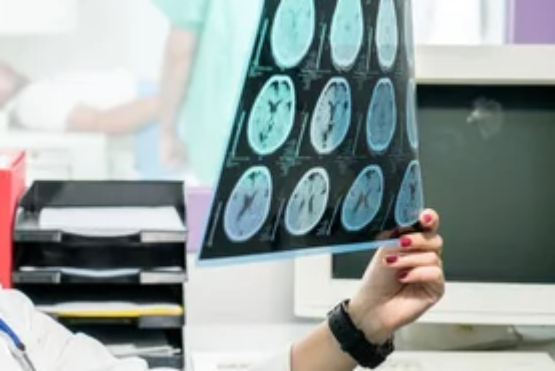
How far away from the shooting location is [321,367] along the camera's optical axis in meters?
1.25

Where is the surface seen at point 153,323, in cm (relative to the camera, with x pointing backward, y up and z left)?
(-167, -21, 19)

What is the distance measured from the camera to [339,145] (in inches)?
40.6

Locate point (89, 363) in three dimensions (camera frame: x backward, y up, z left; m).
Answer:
(-1.36, -0.22, 0.24)

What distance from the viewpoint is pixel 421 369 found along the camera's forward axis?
1.73 meters

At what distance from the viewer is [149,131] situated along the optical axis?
2112 mm

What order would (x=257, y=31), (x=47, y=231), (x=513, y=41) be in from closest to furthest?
(x=257, y=31) < (x=47, y=231) < (x=513, y=41)

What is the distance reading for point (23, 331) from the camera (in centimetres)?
136

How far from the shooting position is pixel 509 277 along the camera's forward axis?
1.75 meters

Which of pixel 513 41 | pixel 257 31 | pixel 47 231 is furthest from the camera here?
pixel 513 41

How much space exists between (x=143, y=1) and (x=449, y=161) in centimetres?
73

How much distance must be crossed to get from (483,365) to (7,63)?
107cm

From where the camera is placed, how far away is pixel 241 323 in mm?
2074

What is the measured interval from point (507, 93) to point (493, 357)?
1.43 ft

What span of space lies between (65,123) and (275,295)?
535 millimetres

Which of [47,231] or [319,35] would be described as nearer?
[319,35]

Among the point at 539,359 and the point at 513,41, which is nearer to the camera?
the point at 539,359

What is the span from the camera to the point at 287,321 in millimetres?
2096

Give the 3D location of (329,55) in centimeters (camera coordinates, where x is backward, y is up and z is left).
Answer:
(-99, 12, -5)

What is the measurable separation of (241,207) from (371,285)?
1.02 feet

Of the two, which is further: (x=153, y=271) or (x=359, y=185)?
(x=153, y=271)

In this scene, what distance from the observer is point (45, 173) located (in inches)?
82.1

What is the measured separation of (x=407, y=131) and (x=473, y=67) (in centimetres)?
60
